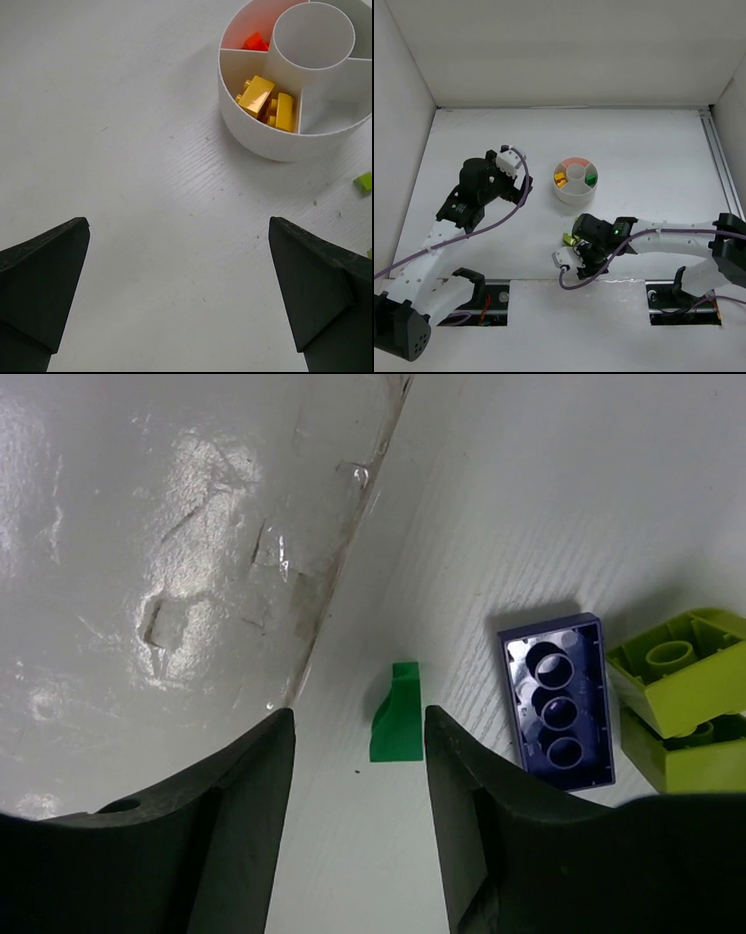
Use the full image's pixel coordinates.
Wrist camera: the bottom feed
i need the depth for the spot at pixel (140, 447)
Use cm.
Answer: 14.1 centimetres
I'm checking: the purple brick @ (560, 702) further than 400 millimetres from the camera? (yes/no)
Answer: no
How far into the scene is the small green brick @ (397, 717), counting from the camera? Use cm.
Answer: 15.8 centimetres
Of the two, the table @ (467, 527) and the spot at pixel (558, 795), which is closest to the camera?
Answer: the spot at pixel (558, 795)
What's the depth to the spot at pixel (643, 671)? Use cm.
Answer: 14.9 centimetres
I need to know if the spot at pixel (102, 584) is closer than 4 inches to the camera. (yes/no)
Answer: no
